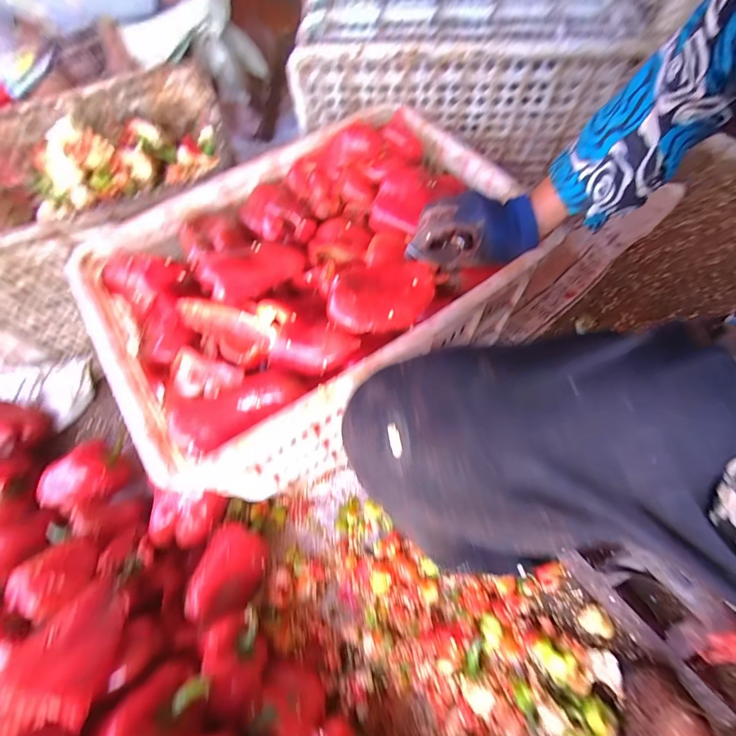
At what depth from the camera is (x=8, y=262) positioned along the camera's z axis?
51.3 cm

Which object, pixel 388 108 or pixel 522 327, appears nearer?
pixel 388 108

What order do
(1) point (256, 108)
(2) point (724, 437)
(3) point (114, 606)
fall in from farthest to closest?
1. (1) point (256, 108)
2. (3) point (114, 606)
3. (2) point (724, 437)

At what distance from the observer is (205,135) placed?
74.5 cm

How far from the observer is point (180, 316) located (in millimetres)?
406

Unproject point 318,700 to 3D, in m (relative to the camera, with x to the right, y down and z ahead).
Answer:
(-0.059, 0.402, 0.432)

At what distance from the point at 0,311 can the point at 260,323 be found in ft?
1.666

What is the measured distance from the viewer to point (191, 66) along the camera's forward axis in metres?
0.676

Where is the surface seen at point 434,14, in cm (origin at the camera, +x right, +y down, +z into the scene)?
(9.9, -52.8, 53.3)

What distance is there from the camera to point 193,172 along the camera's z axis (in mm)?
674

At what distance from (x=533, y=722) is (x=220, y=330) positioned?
612mm

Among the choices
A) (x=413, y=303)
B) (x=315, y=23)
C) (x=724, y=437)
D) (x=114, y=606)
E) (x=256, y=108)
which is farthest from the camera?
(x=256, y=108)

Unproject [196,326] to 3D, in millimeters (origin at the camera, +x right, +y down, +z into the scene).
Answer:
(-199, -48, 414)

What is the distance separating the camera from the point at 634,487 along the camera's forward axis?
0.190m

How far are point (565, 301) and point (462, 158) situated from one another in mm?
350

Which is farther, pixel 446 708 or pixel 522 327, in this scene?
pixel 522 327

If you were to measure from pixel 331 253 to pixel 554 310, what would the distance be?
1.481 feet

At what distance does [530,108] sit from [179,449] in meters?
0.663

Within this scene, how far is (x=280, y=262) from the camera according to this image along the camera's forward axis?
42.1 cm

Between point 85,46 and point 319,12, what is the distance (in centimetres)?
84.1

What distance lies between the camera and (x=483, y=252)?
393 mm

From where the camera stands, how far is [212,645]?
16.25 inches

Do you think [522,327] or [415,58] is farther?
[522,327]
